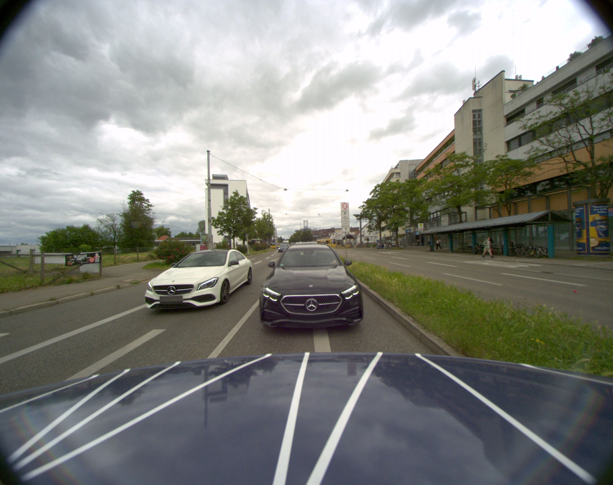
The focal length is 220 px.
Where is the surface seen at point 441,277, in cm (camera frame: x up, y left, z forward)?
(-152, -624, 1005)

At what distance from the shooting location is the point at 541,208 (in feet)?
82.5

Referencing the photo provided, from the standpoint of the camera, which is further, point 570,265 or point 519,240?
point 519,240

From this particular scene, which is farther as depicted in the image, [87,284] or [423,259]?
[423,259]

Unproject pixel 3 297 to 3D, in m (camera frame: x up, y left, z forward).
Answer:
(-1.69, 9.77, 6.91)

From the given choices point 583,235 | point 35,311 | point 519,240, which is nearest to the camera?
point 35,311

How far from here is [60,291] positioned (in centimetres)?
796

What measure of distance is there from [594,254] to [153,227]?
6968cm

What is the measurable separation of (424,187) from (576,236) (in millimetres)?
17759

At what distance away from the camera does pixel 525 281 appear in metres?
9.22

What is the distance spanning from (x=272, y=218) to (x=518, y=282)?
50.4 metres

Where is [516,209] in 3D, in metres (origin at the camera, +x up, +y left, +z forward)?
(4.54, -26.81, 27.65)

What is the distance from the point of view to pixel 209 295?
505 cm

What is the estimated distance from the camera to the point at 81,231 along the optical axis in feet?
124

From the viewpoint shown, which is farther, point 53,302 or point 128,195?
point 128,195

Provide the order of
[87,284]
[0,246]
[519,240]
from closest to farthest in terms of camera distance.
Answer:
1. [87,284]
2. [519,240]
3. [0,246]

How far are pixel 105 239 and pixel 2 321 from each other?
159 feet

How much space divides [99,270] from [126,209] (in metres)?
49.4

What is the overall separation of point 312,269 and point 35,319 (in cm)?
704

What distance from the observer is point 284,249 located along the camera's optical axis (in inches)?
1543

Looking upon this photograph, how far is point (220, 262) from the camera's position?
703 cm

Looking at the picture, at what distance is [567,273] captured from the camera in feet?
37.6

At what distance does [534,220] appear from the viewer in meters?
18.6
